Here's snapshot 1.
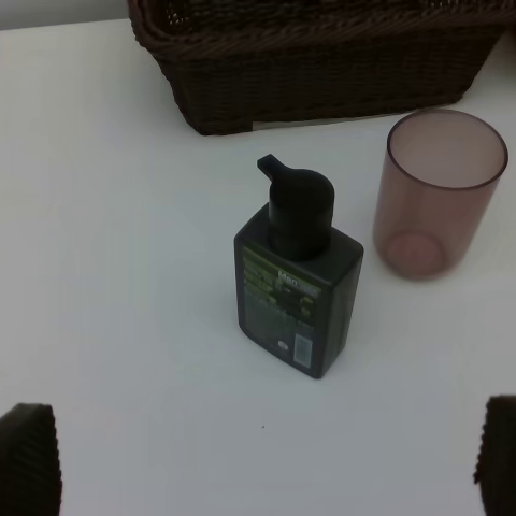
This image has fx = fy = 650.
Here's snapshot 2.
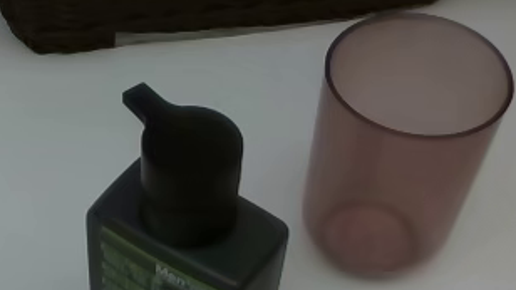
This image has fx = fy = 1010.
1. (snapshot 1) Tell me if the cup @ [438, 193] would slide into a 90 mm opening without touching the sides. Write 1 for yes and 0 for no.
1
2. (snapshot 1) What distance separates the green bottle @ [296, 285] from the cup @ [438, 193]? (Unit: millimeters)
99 mm
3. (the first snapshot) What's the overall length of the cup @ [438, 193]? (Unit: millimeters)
111 mm
